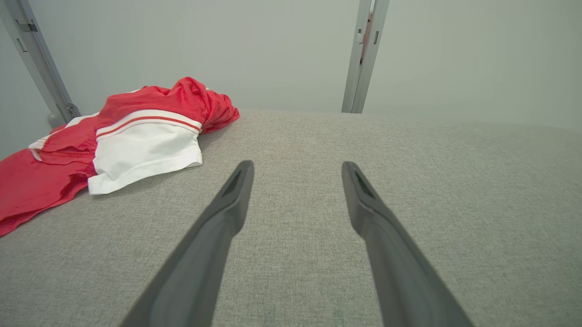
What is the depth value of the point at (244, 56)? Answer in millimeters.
Roughly 678 mm.

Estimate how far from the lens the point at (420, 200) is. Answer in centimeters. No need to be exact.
Roughly 25 cm.

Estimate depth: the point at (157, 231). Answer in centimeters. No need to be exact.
Roughly 21 cm.

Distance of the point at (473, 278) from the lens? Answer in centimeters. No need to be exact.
Roughly 18 cm.

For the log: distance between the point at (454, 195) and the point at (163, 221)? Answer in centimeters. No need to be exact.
Roughly 32 cm.

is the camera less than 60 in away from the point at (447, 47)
Yep.

